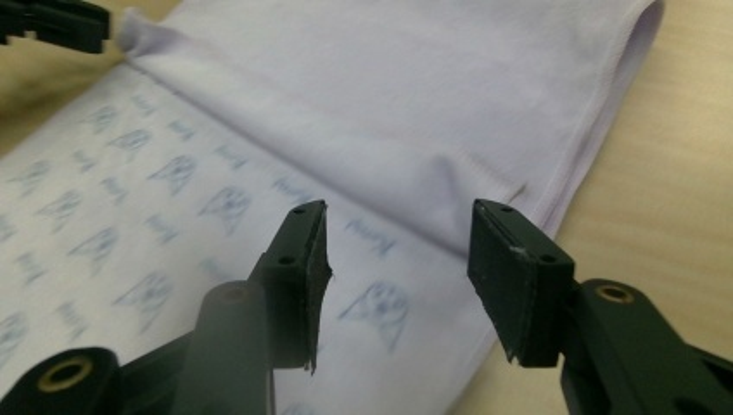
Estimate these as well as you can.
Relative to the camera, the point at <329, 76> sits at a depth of 260 mm.
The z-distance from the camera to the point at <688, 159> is 180 mm.
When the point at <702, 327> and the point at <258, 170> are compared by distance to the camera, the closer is the point at <702, 327>.
